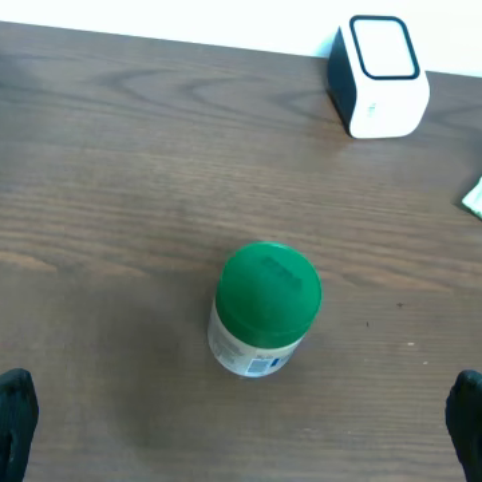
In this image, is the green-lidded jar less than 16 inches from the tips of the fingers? yes
